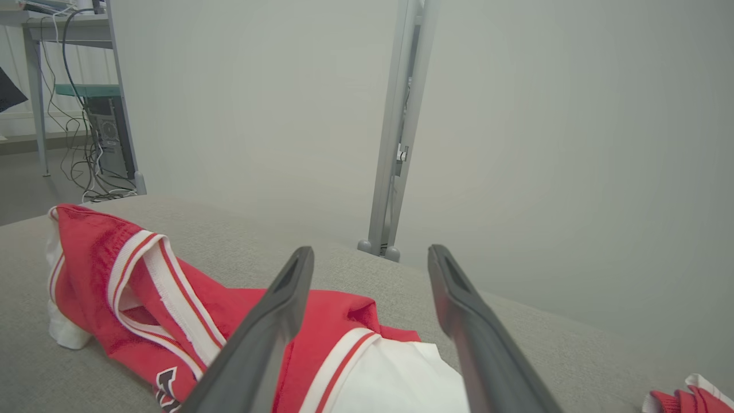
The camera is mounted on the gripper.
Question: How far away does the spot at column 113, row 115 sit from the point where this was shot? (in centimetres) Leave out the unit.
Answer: 124.1

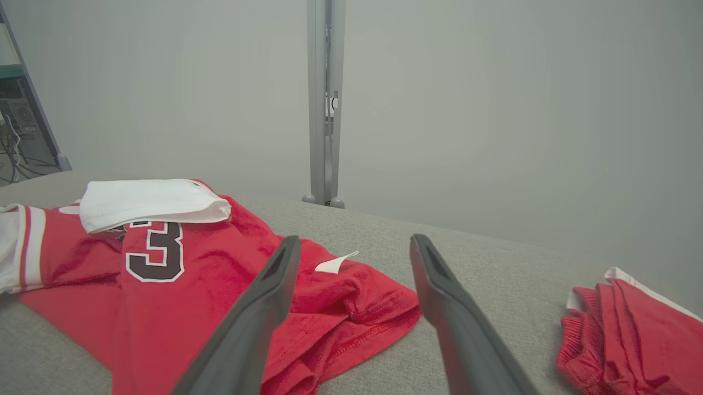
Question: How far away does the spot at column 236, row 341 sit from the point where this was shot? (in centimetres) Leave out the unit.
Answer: 6.4

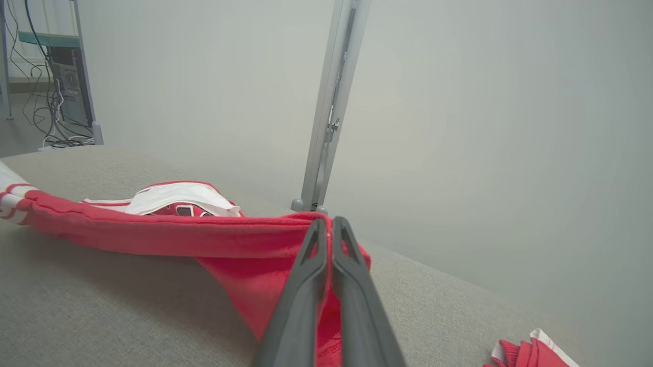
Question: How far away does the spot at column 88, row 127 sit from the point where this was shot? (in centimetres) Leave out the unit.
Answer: 127.0

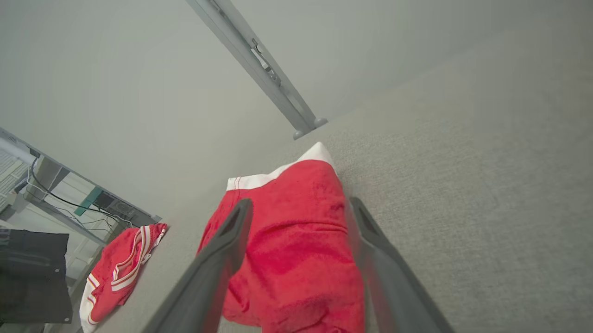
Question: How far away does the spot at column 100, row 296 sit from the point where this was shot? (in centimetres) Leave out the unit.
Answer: 43.2

